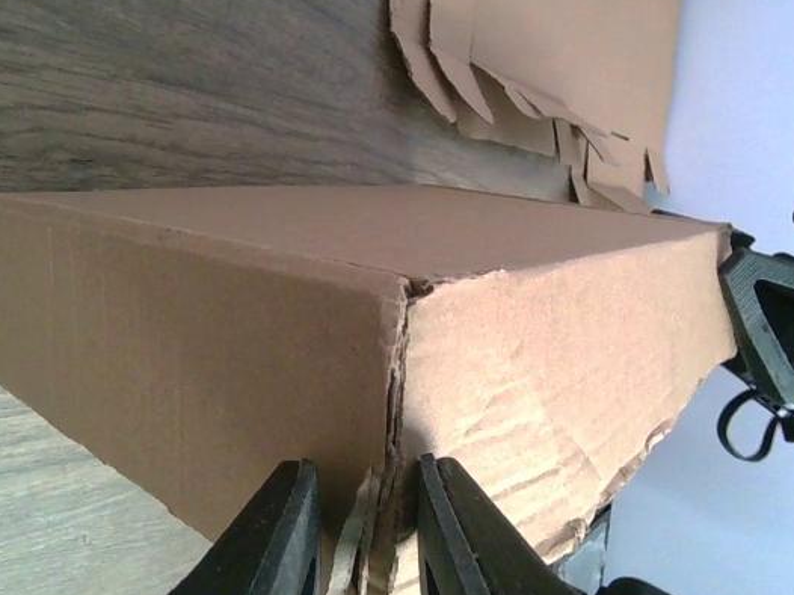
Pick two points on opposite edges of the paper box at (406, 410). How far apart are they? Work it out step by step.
True span ≈ 21.0 cm
Edges: (36, 410), (680, 410)
Apparent span = 680 - 36 = 644 px
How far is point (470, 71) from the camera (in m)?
0.418
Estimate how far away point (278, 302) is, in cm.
9.8
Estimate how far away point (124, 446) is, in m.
0.140
